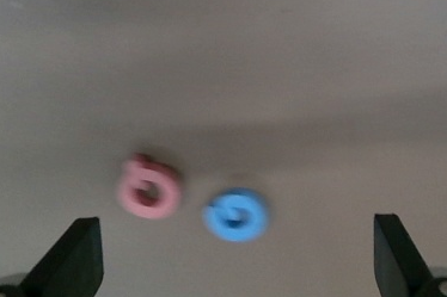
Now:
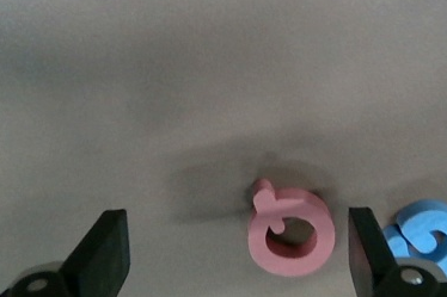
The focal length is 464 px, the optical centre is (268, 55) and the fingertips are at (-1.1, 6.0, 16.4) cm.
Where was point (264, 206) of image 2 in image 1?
[132, 170]
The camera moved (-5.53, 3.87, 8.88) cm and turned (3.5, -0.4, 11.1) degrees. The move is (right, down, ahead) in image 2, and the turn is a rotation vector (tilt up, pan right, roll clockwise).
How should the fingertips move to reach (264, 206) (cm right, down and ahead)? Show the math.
In image 1: (132, 170)
Lens distortion: small
With the camera's turn undone = (132, 170) rotated by (-3.5, 0.4, -11.1) degrees = (161, 225)
Parallax in x = 161 - 264 = -103 px
Pixels from centre = 161 - 268 = -107 px
Depth = (focal length * move right - pixels from centre * move ahead) / parallax = (464 * (-5.53) - (-107) * 8.88) / (-103) = (-2565.92 - (-950.16)) / (-103) = -1615.76 / (-103) = 15.7 cm
Right of the camera = (x - centre x) * depth / focal length = (264 - 268) * 15.7 / 464 = -0.1 cm
Down from the camera = (y - centre y) * depth / focal length = (206 - 55) * 15.7 / 464 = 5.1 cm
From the fingertips = (right, down, depth) - fingertips = (-0.1, 5.1, 15.7) - (-1.1, 6.0, 16.4) = (1.0, -0.9, -0.7) cm
Is that point where the fingertips would close? yes
